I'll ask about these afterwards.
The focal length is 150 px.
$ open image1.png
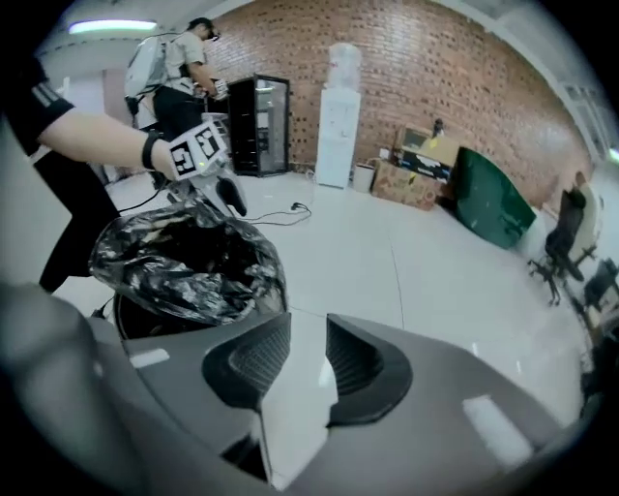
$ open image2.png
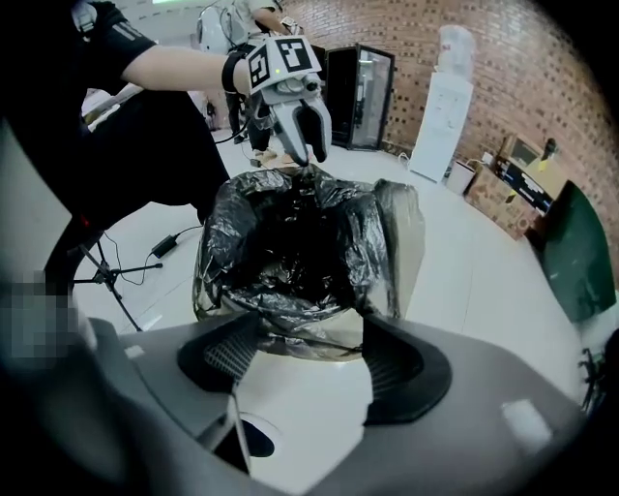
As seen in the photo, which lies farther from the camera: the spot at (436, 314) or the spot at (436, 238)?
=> spot at (436, 238)
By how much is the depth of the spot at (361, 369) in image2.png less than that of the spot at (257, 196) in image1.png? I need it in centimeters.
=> 81.3
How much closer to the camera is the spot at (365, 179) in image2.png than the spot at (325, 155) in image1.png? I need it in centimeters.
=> 30.3
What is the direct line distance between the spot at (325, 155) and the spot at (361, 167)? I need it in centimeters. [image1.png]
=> 35.6
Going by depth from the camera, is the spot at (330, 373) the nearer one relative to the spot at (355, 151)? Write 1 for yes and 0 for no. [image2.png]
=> 1
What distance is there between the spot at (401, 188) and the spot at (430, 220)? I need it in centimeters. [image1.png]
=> 39.0
